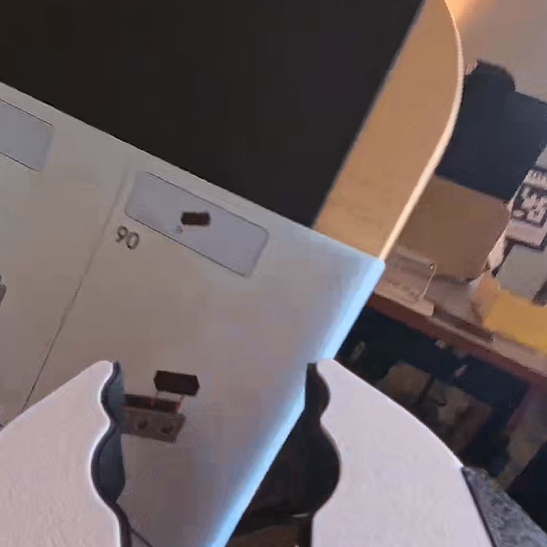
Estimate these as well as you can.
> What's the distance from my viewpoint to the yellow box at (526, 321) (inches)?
60in
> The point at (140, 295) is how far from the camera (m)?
0.19m
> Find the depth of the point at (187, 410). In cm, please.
18cm
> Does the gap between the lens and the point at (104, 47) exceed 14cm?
yes
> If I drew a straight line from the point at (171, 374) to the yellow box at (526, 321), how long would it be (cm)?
152cm
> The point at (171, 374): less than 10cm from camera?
no
